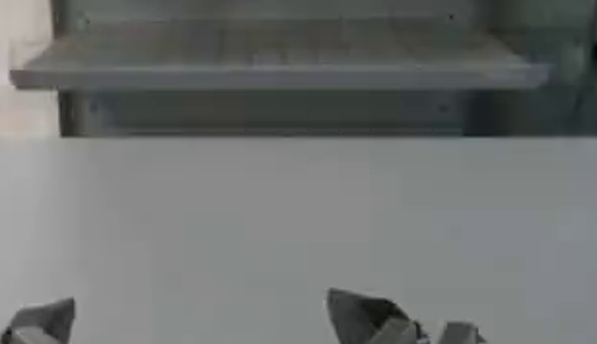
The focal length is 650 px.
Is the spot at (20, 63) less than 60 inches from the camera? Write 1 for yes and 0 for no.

1

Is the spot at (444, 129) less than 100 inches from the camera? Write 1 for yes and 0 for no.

1

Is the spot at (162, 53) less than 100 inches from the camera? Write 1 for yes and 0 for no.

1

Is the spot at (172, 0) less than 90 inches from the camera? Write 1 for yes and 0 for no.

1

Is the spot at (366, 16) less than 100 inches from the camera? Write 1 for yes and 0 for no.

1

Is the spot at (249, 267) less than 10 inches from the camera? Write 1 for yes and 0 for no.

0

